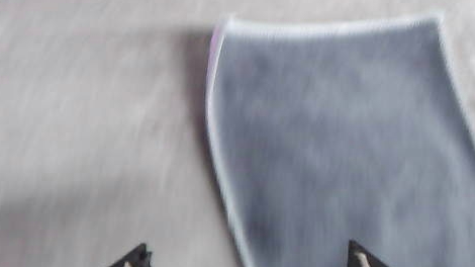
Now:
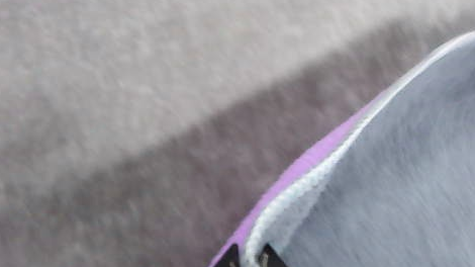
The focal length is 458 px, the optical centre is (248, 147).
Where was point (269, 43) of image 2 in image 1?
[263, 24]
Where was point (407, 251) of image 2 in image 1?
[349, 141]
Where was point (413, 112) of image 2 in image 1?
[351, 70]
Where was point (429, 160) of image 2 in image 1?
[364, 98]
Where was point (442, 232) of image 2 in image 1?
[375, 138]
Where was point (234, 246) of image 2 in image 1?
on the gripper
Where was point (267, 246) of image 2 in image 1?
on the gripper
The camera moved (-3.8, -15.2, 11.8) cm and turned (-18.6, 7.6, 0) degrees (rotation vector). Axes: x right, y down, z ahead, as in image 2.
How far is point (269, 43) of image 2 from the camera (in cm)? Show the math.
In image 1: (263, 24)
Lens distortion: small
Corrected for the turn = (263, 24) rotated by (18.6, -7.6, 0) degrees = (199, -159)
Parallax in y = -159 - 43 = -202 px
Pixels from centre = -159 - 147 = -306 px
Depth = (focal length * move down - pixels from centre * move ahead) / parallax = (458 * (-15.2) - (-306) * 11.8) / (-202) = (-6961.6 - (-3610.8)) / (-202) = -3350.8 / (-202) = 16.6 cm
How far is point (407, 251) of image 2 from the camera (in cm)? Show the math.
In image 1: (349, 141)
Lens distortion: small
Corrected for the turn = (349, 141) rotated by (18.6, -7.6, 0) degrees = (290, -12)
Parallax in y = -12 - 251 = -263 px
Pixels from centre = -12 - 147 = -159 px
Depth = (focal length * move down - pixels from centre * move ahead) / parallax = (458 * (-15.2) - (-159) * 11.8) / (-263) = (-6961.6 - (-1876.2)) / (-263) = -5085.4 / (-263) = 19.3 cm
